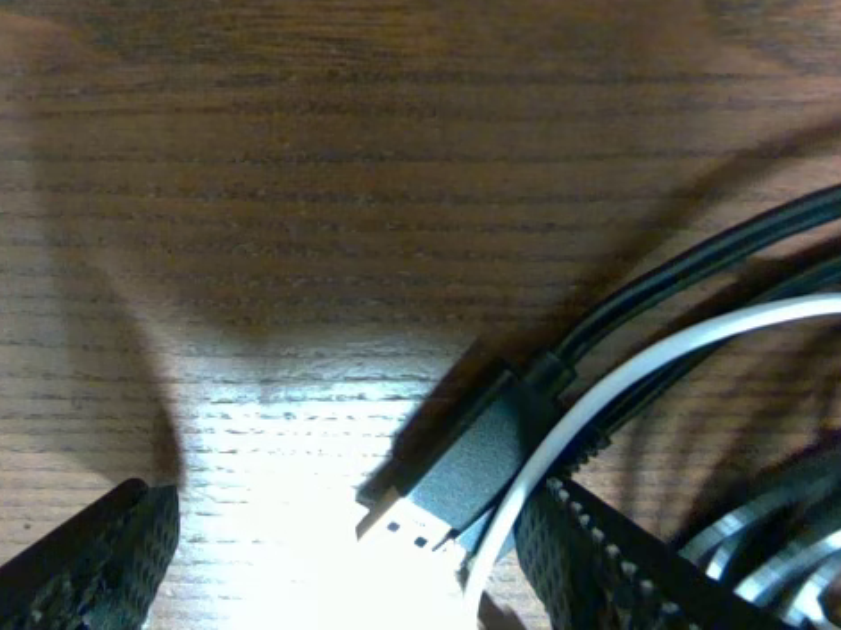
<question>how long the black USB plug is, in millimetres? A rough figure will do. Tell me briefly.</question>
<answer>40 mm or so.</answer>
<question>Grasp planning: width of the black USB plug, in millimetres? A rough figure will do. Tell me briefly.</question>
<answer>14 mm or so.</answer>
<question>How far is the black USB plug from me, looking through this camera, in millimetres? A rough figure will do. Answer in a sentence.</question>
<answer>Its depth is about 95 mm.</answer>
